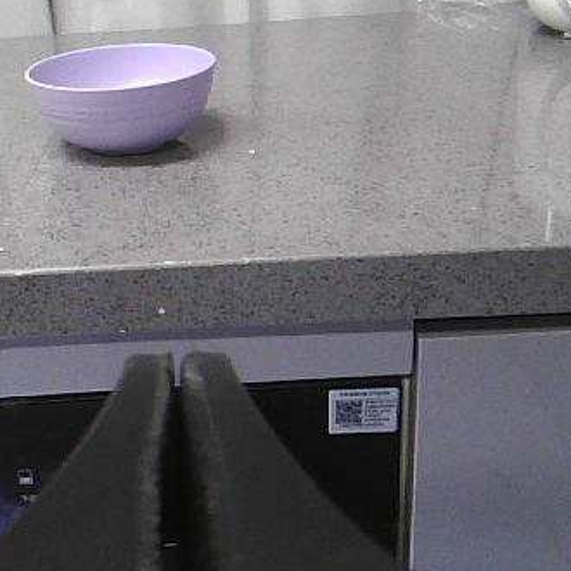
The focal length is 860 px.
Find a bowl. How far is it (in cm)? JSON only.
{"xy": [128, 99], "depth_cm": 54.0}
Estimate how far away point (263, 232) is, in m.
0.46
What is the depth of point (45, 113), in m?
0.58
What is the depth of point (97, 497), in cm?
8.0
